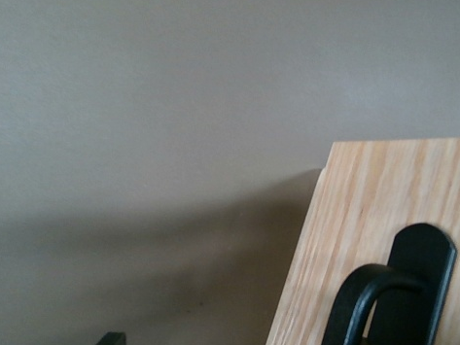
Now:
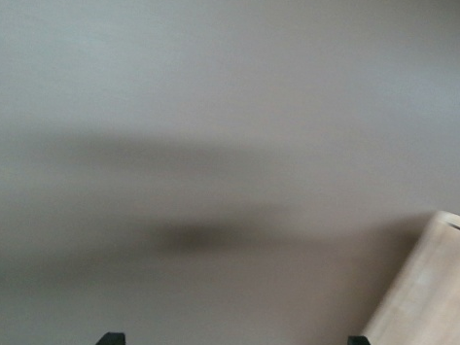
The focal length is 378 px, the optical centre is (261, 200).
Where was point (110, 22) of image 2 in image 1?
out of view
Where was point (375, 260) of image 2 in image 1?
[257, 255]
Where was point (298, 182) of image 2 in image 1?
[99, 162]
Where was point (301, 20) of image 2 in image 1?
out of view
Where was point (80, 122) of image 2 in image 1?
out of view
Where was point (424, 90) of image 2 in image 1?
[257, 16]
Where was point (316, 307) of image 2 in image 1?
[186, 336]
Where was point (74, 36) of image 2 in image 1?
out of view
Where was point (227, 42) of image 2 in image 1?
out of view
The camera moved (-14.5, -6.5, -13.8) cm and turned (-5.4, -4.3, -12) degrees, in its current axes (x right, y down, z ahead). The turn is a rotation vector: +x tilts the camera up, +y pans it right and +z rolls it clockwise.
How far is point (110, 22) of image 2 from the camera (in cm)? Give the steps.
In image 1: out of view, so can't triangulate
Depth by eye ~ 34.5 cm
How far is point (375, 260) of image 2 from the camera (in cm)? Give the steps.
In image 1: (257, 255)
Lens distortion: small
With the camera's turn undone = (257, 255) rotated by (5.4, 4.3, 12) degrees = (278, 220)
Shift in x = 278 - 375 = -97 px
Pixels from centre = 278 - 261 = 17 px
Depth = (focal length * move right - pixels from centre * move ahead) / shift = (378 * (-14.5) - 17 * (-13.8)) / (-97) = (-5481 - (-234.6)) / (-97) = -5246.4 / (-97) = 54.1 cm
